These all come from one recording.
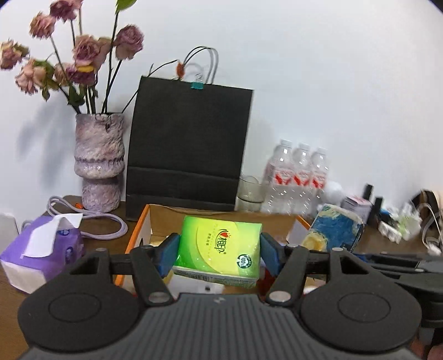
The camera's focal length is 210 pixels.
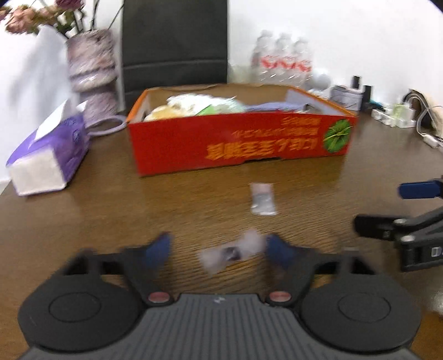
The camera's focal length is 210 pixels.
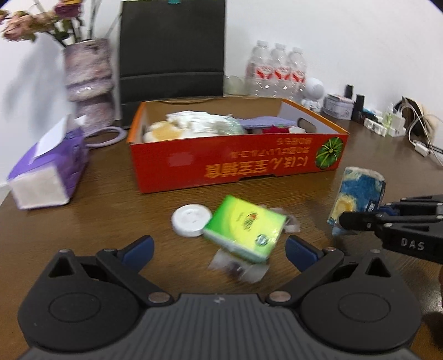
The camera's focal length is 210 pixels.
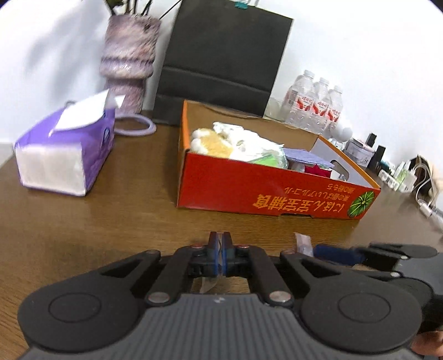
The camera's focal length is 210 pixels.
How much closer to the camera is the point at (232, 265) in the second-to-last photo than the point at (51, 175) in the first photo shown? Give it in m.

0.337m.

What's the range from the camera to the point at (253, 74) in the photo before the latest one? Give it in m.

Approximately 0.538m.

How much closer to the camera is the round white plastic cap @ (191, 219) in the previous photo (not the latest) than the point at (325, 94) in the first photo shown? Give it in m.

0.335m.

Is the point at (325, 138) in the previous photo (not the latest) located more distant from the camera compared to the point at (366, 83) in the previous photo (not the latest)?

No.

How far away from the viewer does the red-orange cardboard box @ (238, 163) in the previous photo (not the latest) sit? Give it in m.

Approximately 0.264m.

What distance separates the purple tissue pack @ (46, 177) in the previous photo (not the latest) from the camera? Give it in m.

Approximately 0.197m.

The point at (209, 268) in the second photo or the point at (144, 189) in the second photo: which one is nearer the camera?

The point at (209, 268) in the second photo.

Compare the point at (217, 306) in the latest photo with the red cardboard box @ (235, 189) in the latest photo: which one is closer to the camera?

The point at (217, 306) in the latest photo.

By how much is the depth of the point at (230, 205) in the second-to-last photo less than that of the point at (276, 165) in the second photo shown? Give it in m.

0.063m.

